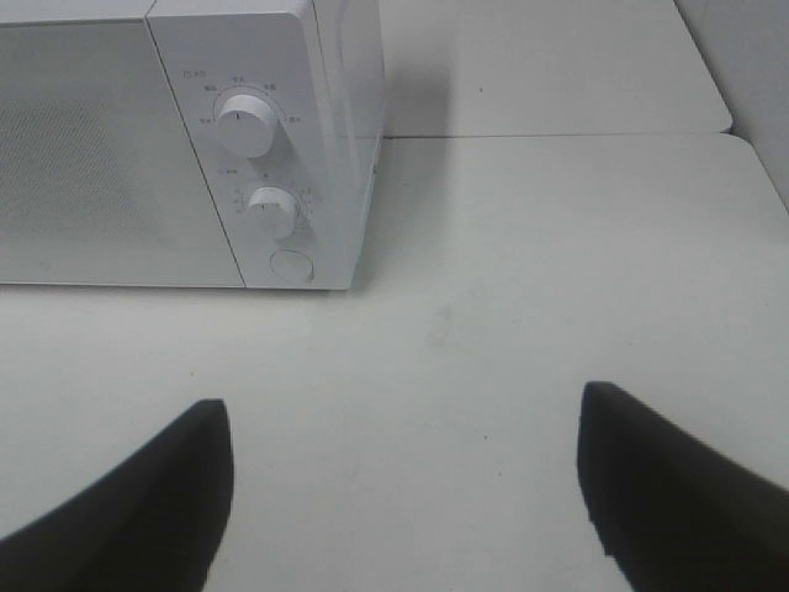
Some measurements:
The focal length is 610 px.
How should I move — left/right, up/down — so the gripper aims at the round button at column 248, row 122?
left: 86 millimetres; up: 22 millimetres
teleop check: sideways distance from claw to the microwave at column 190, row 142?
left: 133 millimetres
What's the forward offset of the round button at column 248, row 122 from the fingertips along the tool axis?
295 millimetres
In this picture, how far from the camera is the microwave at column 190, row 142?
424 millimetres
